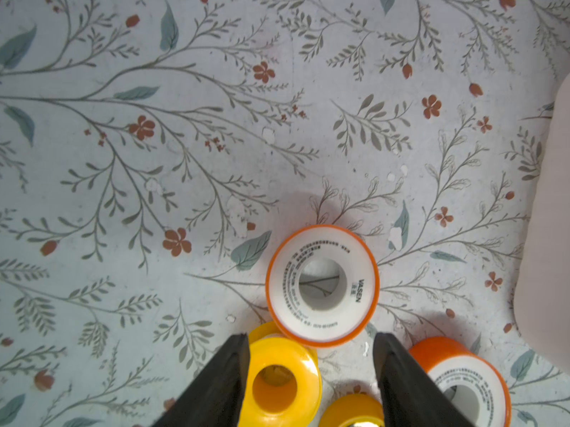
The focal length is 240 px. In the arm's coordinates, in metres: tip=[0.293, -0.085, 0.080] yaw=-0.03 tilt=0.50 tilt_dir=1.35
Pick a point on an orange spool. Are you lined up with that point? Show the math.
Orange spool: at (323, 285)
Going straight down, the gripper lands at: (310, 300)
Error right in the image ≈ 0.011 m
Error up in the image ≈ 0.002 m
Image right, in the arm's axes = (cos(yaw), sin(yaw)) = (cos(-0.03), sin(-0.03)) = (1.000, -0.030)
Image up, in the arm's axes = (-sin(yaw), cos(yaw)) = (0.030, 1.000)
Move = error right * image right + error up * image up = 0.011 * (1.000, -0.030) + 0.002 * (0.030, 1.000) = (0.011, 0.002) m
Goal = tip + move = (0.293, -0.085) + (0.011, 0.002) = (0.304, -0.083) m
Length of the move = sqrt(0.011^2 + 0.002^2) = 0.011 m
Lined up (within 0.02 m)? 0.011 < 0.02, so yes
